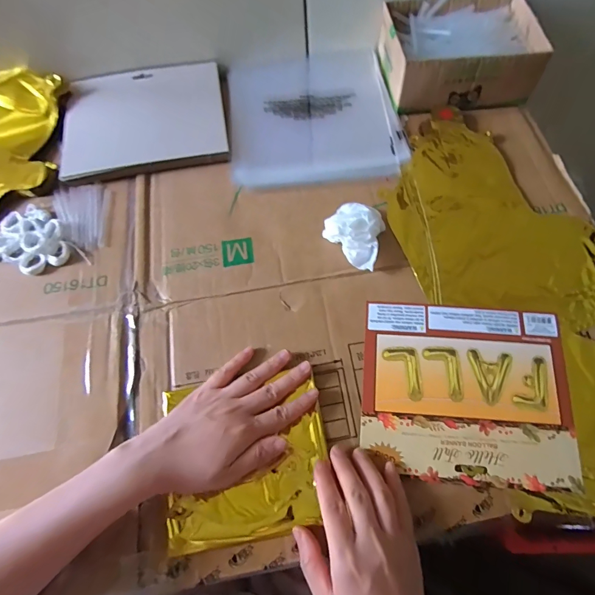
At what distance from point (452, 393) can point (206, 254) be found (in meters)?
0.293

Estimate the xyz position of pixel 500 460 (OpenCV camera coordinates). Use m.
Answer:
(0.179, 0.144, 0.312)

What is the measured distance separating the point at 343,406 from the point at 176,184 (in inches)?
12.81

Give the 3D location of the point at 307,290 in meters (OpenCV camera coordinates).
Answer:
(0.012, -0.007, 0.391)

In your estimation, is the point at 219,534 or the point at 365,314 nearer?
the point at 219,534

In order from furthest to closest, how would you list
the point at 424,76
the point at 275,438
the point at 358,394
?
the point at 424,76
the point at 358,394
the point at 275,438

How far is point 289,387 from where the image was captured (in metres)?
0.340

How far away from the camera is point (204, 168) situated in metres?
0.466

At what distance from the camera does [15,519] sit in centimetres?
28.3

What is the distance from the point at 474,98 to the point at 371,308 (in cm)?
32.5

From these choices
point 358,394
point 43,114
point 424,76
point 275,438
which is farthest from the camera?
point 43,114

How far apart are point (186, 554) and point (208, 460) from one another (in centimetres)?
8.9

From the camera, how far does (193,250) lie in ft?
1.392

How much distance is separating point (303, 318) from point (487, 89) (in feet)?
1.244

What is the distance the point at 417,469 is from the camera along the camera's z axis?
0.318m

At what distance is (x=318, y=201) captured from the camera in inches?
17.27

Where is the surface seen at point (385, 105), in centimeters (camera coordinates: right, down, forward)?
(11.9, -25.6, 48.9)

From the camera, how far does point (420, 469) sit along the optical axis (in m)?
0.318

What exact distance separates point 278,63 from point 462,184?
333 mm

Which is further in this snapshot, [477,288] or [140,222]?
[140,222]

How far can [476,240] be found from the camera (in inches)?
15.75

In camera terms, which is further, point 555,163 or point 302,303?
point 555,163

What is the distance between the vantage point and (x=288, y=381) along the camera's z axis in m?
0.341
